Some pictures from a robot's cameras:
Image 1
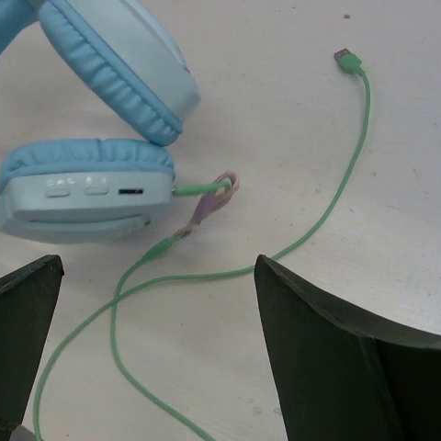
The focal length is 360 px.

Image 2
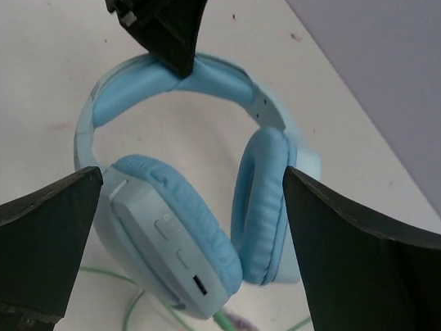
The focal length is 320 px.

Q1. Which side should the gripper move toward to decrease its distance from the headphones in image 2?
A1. left

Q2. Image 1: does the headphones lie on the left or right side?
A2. left

